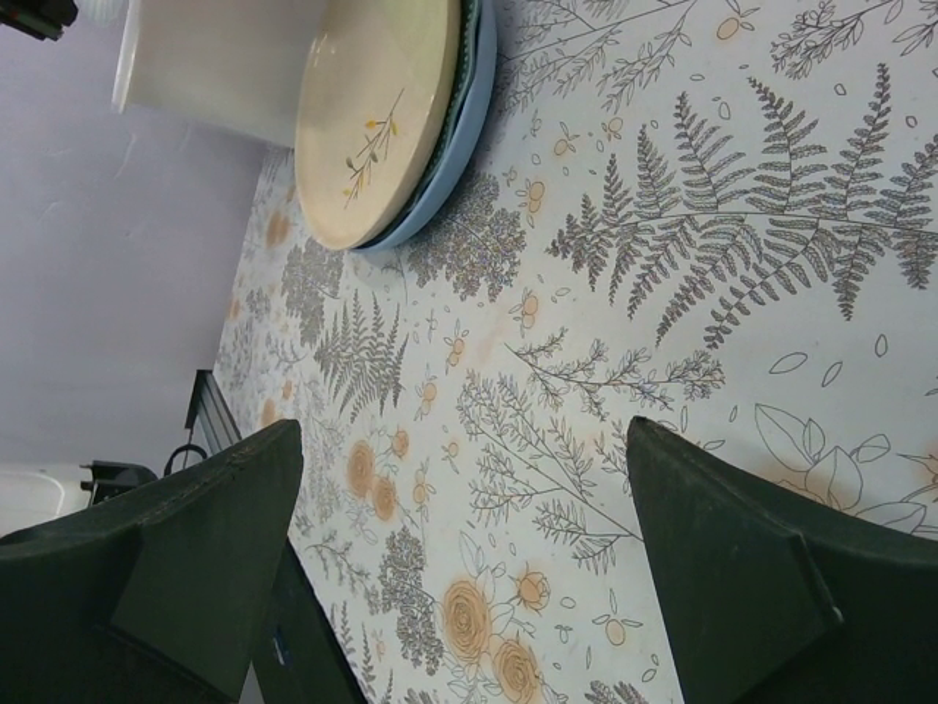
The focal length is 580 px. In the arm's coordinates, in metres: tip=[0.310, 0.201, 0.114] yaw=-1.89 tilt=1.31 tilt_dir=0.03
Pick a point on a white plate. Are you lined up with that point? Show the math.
White plate: pixel (383, 57)
Where the gripper would land if lowered vertically: (686, 456)
Offset right in the image ≈ -0.152 m
Offset up in the image ≈ 0.257 m
Image right, in the arm's axes = (cos(yaw), sin(yaw)) = (cos(-1.89), sin(-1.89)) = (-0.314, -0.949)
Image up, in the arm's axes = (-sin(yaw), cos(yaw)) = (0.949, -0.314)
Move = offset right × image right + offset up × image up = -0.152 × (-0.314, -0.949) + 0.257 × (0.949, -0.314) = (0.292, 0.064) m
Target = tip + move = (0.310, 0.201) + (0.292, 0.064) = (0.602, 0.265) m
Length of the move = √(0.292² + 0.064²) = 0.299 m
Lined up (within 0.02 m)? 0.299 ≥ 0.02, so no
